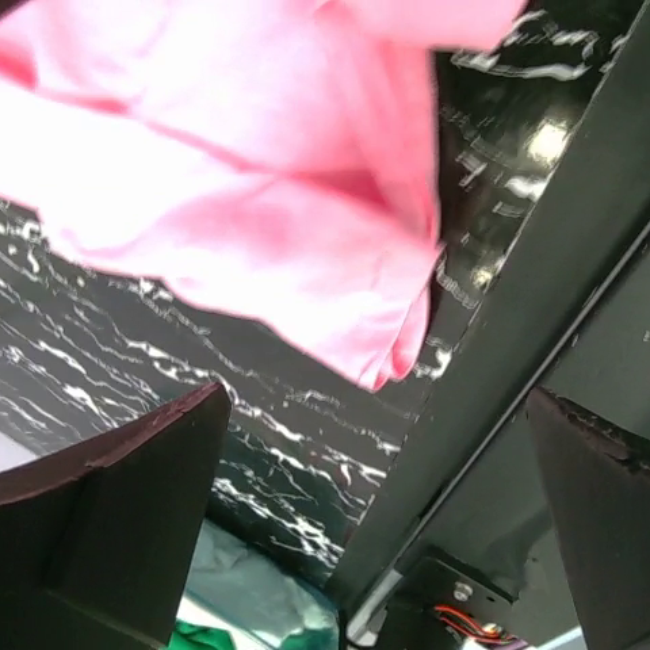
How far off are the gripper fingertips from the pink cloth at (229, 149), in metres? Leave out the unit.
0.152
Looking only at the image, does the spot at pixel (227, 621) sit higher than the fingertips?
no
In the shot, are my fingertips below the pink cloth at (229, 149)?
yes
